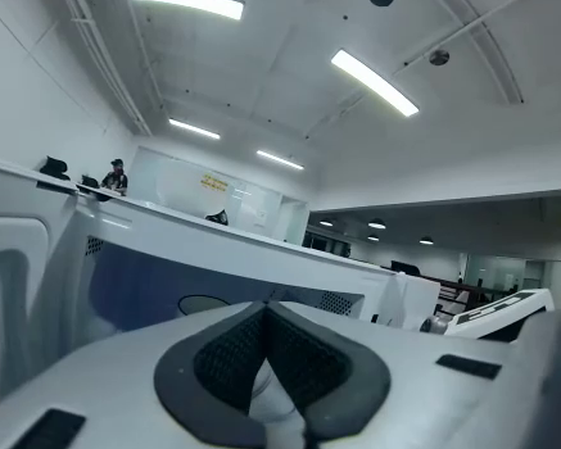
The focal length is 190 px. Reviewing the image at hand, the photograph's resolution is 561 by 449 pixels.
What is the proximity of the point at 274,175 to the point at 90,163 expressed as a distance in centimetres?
469.9

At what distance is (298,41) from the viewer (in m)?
2.173

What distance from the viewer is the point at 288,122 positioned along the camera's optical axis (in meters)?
4.414

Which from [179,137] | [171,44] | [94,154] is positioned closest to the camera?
[171,44]

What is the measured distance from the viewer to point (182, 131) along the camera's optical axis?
15.664 ft

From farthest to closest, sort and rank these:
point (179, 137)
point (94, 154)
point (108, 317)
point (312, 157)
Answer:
1. point (312, 157)
2. point (179, 137)
3. point (94, 154)
4. point (108, 317)

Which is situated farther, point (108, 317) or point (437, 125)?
point (437, 125)

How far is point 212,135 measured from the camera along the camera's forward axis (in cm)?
407.0

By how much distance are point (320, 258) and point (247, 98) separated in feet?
15.264

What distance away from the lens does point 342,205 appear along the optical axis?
473.3cm

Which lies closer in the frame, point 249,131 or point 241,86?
point 241,86

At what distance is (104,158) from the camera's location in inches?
124.03

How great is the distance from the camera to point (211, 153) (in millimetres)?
5072

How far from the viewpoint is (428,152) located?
9.353 ft

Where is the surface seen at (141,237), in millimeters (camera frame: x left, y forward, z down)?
(102, 123, 12)

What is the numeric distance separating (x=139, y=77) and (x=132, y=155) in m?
2.162

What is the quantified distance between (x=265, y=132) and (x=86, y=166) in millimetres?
4216

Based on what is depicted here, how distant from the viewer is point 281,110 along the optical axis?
13.210 ft

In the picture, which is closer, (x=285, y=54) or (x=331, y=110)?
(x=285, y=54)

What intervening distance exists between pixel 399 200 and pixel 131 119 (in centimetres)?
632.2

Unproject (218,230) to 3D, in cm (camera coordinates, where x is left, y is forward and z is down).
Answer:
(4.8, 14.6, 0.5)

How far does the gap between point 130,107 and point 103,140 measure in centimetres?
92.1

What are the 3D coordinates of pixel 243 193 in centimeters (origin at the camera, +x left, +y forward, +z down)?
(106.1, 540.4, -89.8)
